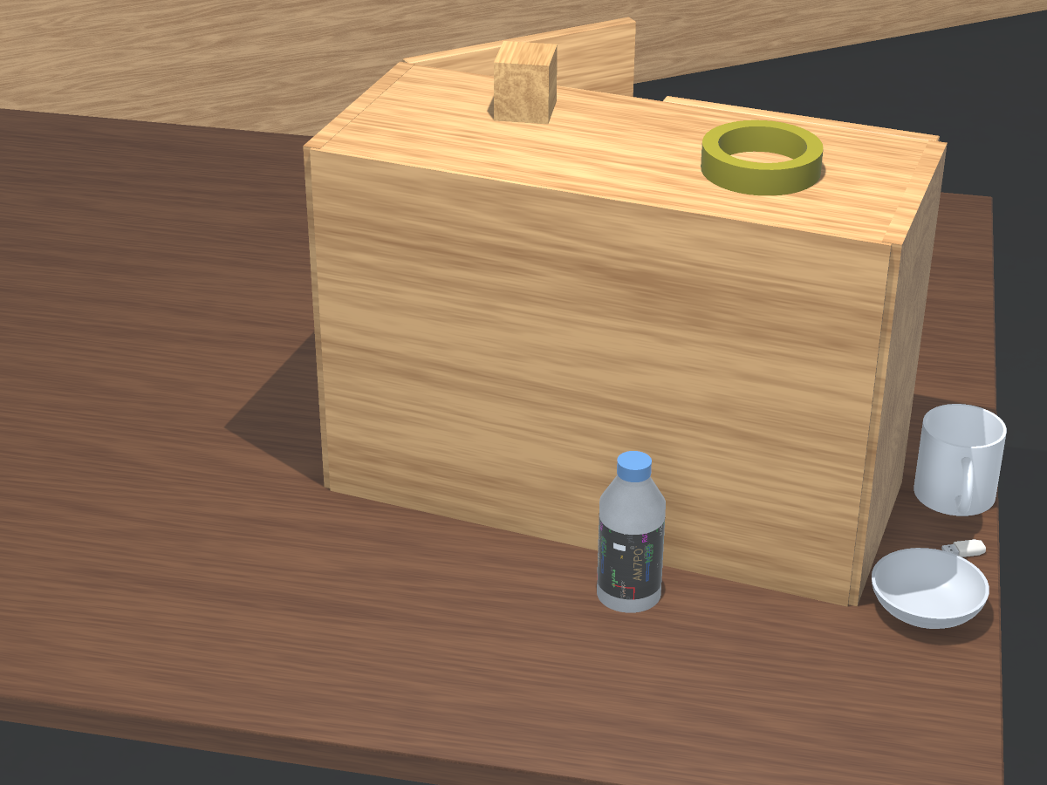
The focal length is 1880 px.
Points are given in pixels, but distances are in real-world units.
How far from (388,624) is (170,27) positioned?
9.040ft

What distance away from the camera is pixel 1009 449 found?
10.918 feet

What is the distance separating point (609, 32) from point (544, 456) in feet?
1.545

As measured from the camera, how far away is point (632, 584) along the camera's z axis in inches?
65.89

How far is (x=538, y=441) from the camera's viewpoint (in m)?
1.730

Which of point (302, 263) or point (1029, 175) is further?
point (1029, 175)

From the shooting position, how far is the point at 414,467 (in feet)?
5.900

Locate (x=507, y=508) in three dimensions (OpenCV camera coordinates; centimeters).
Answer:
(-1.5, 11.0, 178.3)

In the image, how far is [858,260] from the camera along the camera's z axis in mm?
1523

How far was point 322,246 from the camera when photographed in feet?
5.600

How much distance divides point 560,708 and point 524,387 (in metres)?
0.299

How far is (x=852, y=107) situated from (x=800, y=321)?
3.169 m

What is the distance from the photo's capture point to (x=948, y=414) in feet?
6.063

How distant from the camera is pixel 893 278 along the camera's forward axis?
5.002 feet

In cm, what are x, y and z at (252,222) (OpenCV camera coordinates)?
(-33.8, -21.2, 234.8)

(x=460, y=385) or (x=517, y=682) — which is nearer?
(x=517, y=682)

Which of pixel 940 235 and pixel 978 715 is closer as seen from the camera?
pixel 978 715
